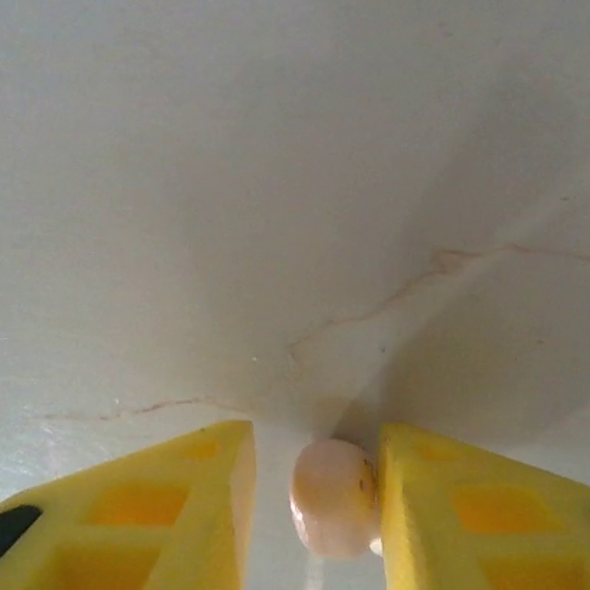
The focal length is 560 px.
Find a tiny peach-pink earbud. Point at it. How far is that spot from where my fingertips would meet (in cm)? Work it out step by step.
Where the fingertips would meet: pixel (316, 447), depth ≈ 9.4 cm
Tiny peach-pink earbud: pixel (332, 497), depth ≈ 9.1 cm
Ahead = object depth − fingertip depth = 9.1 − 9.4 = -0.3 cm
Right of the fingertips ≈ 0.3 cm
Down from the fingertips ≈ 0.7 cm
Distance = √(ahead² + right² + down²) = √((-0.3)² + 0.3² + 0.7²) = 0.8 cm
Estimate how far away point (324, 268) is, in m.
0.082
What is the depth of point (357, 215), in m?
0.077
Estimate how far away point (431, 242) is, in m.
0.077
